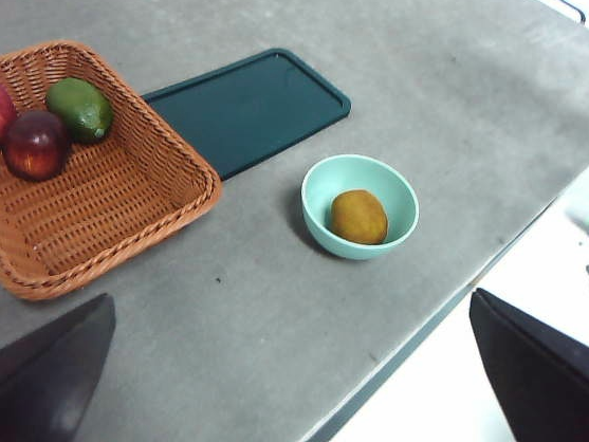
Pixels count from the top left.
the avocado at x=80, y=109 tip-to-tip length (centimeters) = 7.5
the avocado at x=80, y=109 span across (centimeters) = 4.8
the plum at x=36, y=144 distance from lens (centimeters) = 45.0
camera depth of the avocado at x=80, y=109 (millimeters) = 491
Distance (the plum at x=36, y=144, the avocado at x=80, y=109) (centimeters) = 6.2
